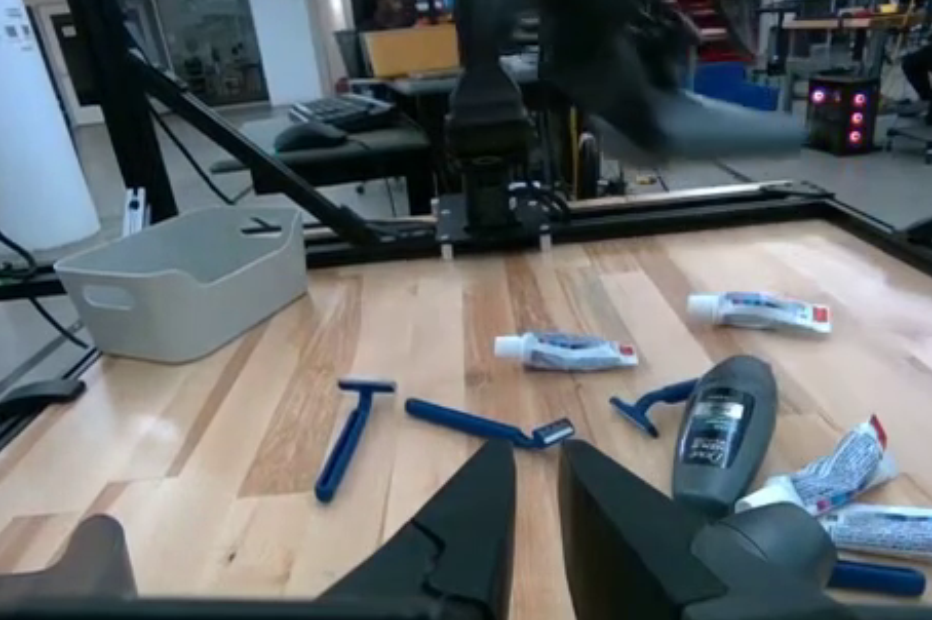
Prompt: After rotating the frame by 180°, which direction from the handle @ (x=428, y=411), right or left, would you look to find the dark grey oblong plastic bottle @ (x=729, y=419)?
1. right 2. left
Response: 2

Prompt: In the camera's view, should the gripper head left or right to get from the dark grey oblong plastic bottle @ (x=729, y=419) to the handle?
1. right 2. left
Response: 2

